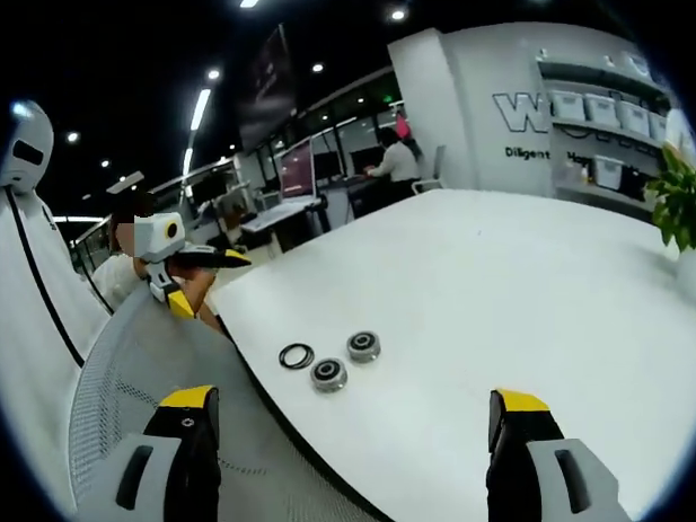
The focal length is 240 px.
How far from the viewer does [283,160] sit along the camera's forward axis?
0.98 metres

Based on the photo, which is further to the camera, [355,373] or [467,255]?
[467,255]

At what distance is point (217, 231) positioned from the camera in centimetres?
333.7

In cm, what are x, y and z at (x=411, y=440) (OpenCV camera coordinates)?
(5.7, 16.3, 16.7)

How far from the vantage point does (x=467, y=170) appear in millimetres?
2124

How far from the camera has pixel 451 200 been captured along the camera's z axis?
36.81 inches

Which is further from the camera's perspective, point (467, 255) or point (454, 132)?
point (454, 132)

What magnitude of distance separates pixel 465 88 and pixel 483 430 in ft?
9.05

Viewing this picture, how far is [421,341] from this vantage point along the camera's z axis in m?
0.28

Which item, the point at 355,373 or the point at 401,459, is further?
the point at 355,373

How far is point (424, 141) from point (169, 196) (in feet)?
15.76

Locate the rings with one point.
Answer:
(296, 355)

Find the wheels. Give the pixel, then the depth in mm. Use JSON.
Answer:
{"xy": [328, 374], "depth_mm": 244}

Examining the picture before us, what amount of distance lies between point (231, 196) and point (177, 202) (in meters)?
1.71

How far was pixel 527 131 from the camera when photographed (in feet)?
5.35

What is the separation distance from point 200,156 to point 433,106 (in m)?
4.40

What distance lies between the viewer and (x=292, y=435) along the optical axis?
0.21 meters

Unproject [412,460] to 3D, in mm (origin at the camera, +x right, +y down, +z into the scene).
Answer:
(55, 172, 147)

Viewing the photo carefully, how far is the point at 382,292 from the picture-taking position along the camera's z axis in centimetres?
41.2
